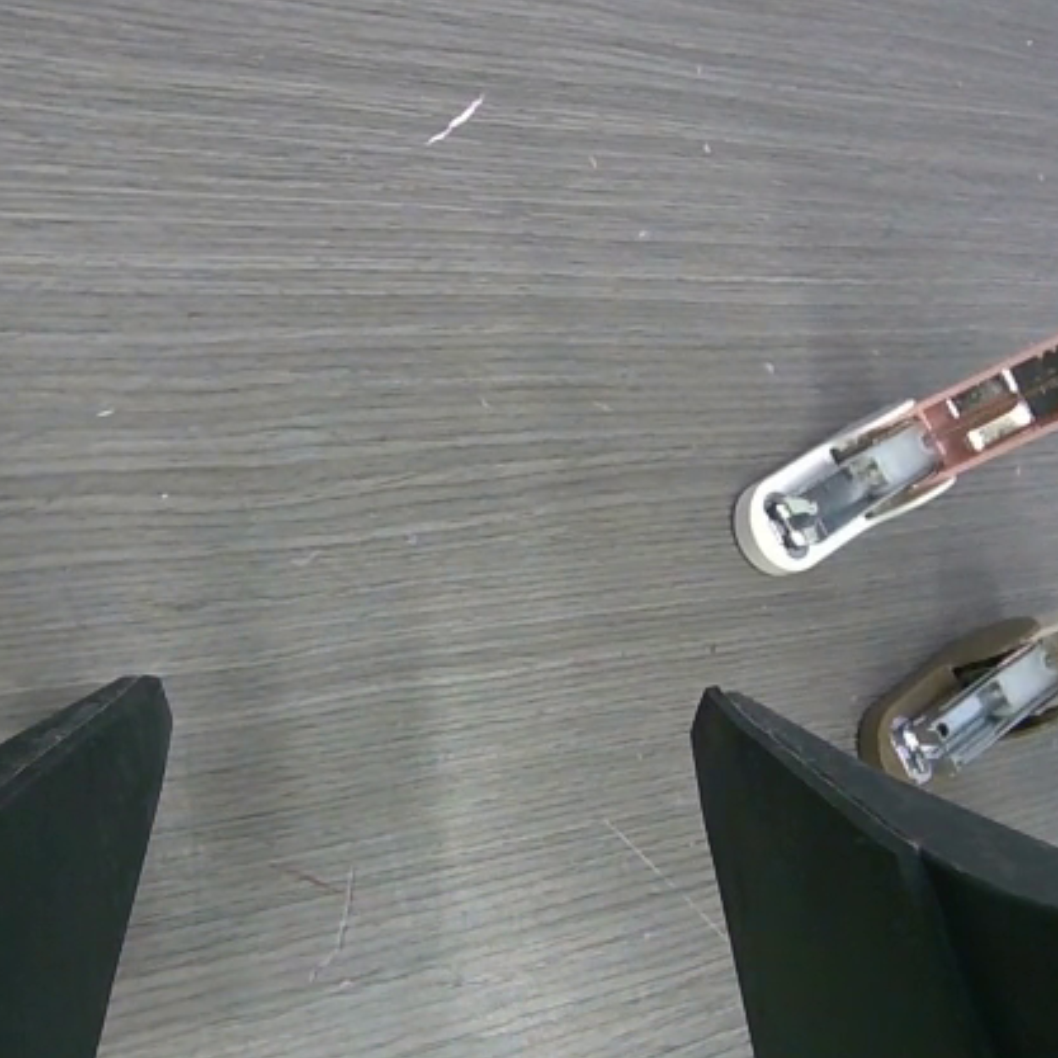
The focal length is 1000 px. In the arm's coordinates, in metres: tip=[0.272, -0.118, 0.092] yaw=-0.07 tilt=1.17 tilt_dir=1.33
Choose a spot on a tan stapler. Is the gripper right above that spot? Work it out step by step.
Tan stapler: pixel (1008, 681)
Going straight down, the gripper lands at: (298, 748)
Gap right in the picture ≈ 0.197 m
Gap up in the picture ≈ 0.025 m
Picture right, in the arm's axes = (cos(yaw), sin(yaw)) = (cos(-0.07), sin(-0.07)) = (0.998, -0.070)
Picture up, in the arm's axes = (-sin(yaw), cos(yaw)) = (0.070, 0.998)
Move = gap right × picture right + gap up × picture up = 0.197 × (0.998, -0.070) + 0.025 × (0.070, 0.998) = (0.198, 0.011) m
Target = tip + move = (0.272, -0.118) + (0.198, 0.011) = (0.470, -0.107) m
Distance to move = √(0.198² + 0.011²) = 0.198 m
Lined up (within 0.02 m)? 0.198 ≥ 0.02, so no
